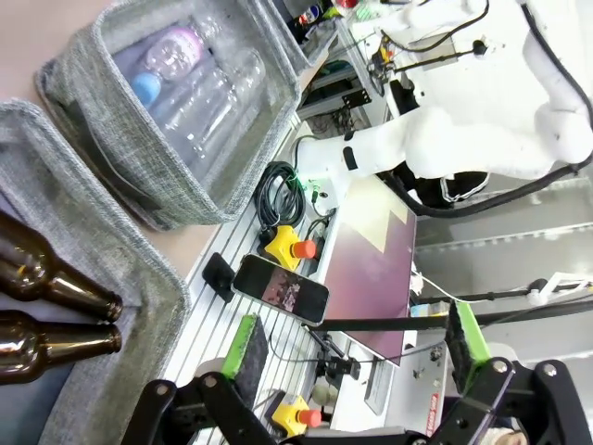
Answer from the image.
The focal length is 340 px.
1. Find the depth of the spot at x=459, y=74. In m, please. Leave out the unit.
2.458
2. Camera distance of the spot at x=158, y=53 (m)? Leave out the unit.
0.341
3. what is distance between the spot at x=282, y=339 and the spot at x=423, y=325
In m, please. Leave out the unit.
0.328
4. Report the depth value at the spot at x=249, y=311. In m, please. Leave out the unit.
0.641
5. Is the spot at x=423, y=325 less than 1 m from the camera?
yes
6. Which is nearest the camera out of the spot at x=282, y=339 and the spot at x=136, y=90?
spot at x=136, y=90
7. The spot at x=329, y=131 is how far from the camera (m)? Leave out the unit.
2.244
